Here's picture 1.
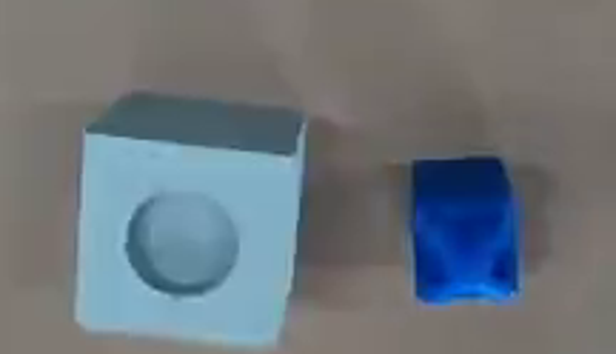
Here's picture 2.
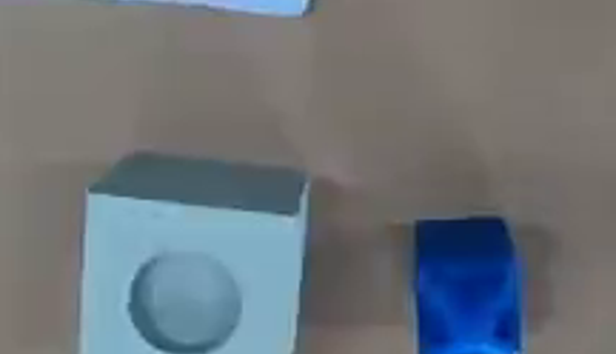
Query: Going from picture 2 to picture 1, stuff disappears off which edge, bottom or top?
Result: Top.
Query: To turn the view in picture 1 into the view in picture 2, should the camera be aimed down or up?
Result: Up.
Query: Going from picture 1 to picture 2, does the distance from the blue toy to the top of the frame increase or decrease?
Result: Increase.
